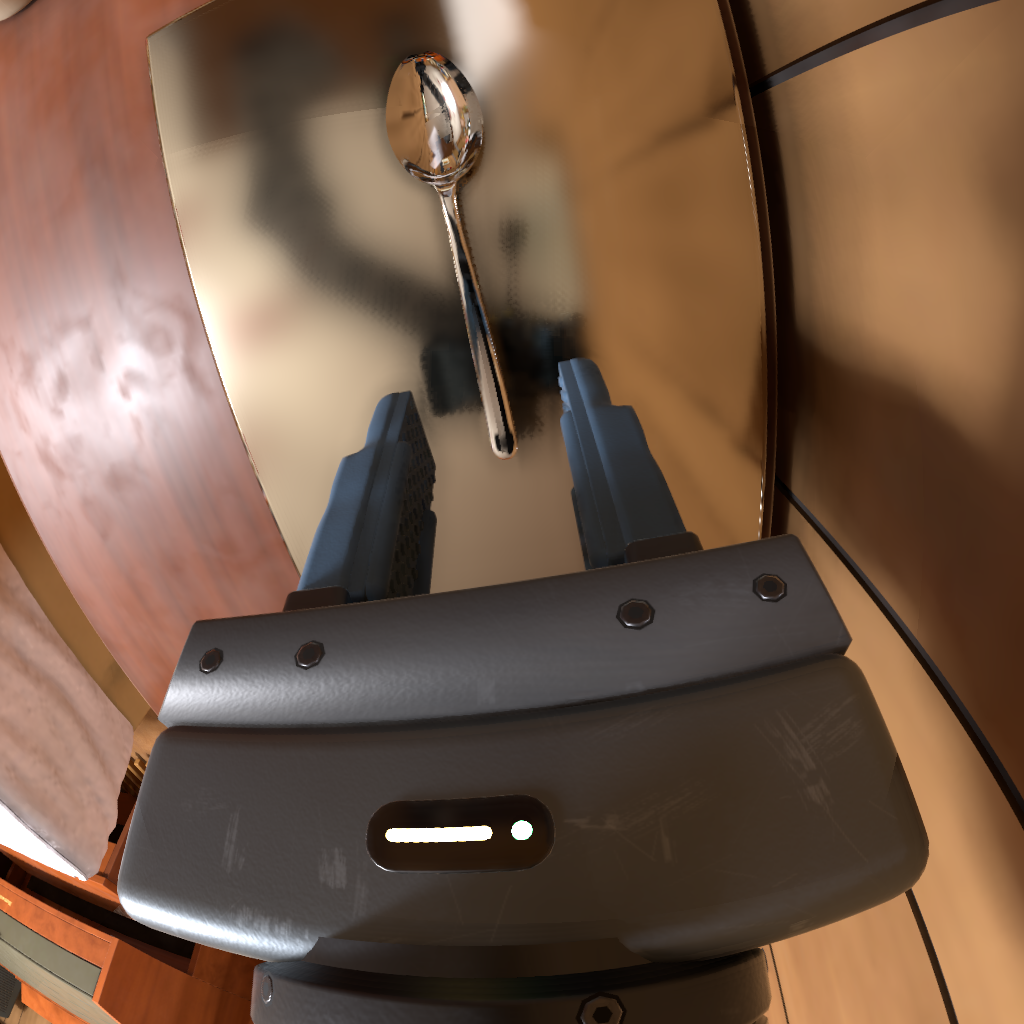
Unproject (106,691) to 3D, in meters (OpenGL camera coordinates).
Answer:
(-0.777, -0.344, -0.752)

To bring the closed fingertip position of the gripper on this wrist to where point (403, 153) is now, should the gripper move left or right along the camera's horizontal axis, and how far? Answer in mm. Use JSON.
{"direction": "left", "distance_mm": 27}

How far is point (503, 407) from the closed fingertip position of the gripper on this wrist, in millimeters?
25

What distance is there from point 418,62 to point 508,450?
13.4cm

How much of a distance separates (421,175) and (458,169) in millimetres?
11

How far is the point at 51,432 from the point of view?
18.9 centimetres

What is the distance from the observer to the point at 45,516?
0.212m

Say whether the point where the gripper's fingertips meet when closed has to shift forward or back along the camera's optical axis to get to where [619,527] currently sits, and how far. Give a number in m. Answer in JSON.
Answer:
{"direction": "back", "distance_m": 0.063}

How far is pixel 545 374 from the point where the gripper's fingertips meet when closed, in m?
0.032

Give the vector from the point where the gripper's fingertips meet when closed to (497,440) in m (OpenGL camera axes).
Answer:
(0.000, -0.003, -0.030)

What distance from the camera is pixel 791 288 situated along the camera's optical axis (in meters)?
0.176

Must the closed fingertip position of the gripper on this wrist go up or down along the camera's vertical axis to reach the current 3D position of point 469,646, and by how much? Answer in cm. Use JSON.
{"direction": "down", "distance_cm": 4.4}

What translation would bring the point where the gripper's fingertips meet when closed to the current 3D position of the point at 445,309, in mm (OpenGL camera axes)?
(-16, 38, -10)

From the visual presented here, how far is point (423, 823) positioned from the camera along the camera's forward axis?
0.148 feet

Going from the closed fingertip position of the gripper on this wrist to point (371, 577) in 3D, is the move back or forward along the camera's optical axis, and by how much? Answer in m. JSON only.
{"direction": "back", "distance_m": 0.061}

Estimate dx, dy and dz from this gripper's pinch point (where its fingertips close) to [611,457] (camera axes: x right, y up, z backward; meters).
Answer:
(0.025, -0.017, 0.049)

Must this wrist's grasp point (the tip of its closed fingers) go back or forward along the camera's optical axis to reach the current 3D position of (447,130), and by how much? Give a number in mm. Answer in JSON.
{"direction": "back", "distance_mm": 21}

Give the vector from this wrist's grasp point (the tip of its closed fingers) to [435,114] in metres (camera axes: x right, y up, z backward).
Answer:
(-0.018, 0.093, 0.024)

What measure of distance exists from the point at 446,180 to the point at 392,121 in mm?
27

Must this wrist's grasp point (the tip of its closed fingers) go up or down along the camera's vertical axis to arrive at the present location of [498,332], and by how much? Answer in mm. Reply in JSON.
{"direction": "up", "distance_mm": 31}
